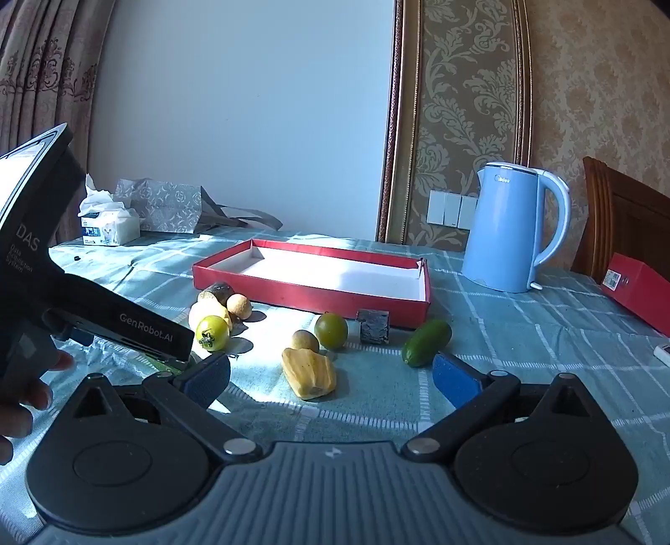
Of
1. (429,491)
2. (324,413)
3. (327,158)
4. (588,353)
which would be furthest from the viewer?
(327,158)

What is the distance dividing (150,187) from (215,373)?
750 mm

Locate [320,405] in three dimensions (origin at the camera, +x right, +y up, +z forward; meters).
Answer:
(-0.009, -0.099, 0.234)

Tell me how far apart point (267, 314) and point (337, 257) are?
0.216 meters

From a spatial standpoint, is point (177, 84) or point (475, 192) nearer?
point (475, 192)

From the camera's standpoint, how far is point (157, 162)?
0.968 metres

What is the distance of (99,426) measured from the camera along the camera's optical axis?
50 mm

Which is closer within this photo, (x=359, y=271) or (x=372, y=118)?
(x=359, y=271)

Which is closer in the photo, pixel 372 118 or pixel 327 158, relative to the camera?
pixel 372 118

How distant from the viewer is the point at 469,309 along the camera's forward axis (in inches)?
16.81

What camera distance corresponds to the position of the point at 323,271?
20.36 inches

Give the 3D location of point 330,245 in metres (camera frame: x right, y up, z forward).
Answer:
(-0.005, 0.077, 0.705)

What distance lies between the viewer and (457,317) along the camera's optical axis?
1.306 feet

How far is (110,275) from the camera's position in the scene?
42.8cm

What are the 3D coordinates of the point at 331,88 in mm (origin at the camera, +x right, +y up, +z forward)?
(-4, 553, 790)

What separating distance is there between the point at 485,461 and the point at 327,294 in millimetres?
318

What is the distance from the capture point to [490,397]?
7.3cm

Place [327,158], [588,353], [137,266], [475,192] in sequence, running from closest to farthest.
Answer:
[588,353] < [137,266] < [475,192] < [327,158]

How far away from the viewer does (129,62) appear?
0.846m

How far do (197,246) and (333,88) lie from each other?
58.7cm

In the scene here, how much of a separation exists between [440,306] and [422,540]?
421 millimetres

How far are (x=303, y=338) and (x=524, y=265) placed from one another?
44.4 cm

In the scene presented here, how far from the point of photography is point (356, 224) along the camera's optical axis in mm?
875
